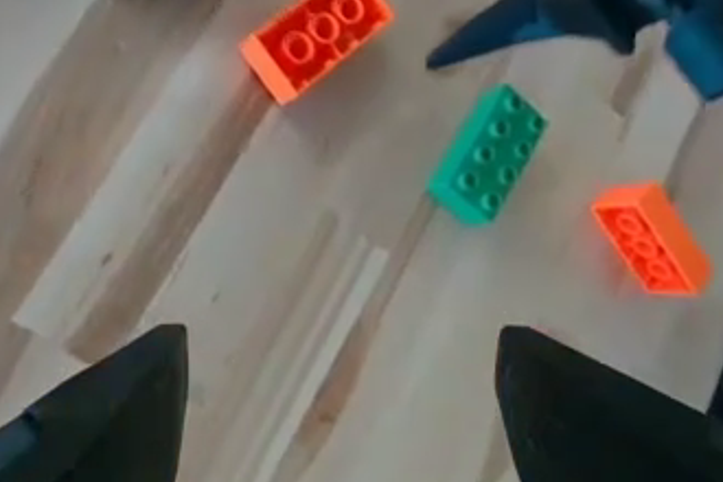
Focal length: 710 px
Who's closer to the camera, the small orange block located at 638,217 or the red-orange block located at 320,31? Use a full sentence.
Of the small orange block located at 638,217 and the red-orange block located at 320,31, the one in front from the camera's view is the red-orange block.

Is the small orange block located at 638,217 more than 0.7in in width?
yes

Estimate the physical length of the small orange block located at 638,217 from the picture. Roughly is fine. Use a full sentence.
The physical length of the small orange block located at 638,217 comes to roughly 3in.

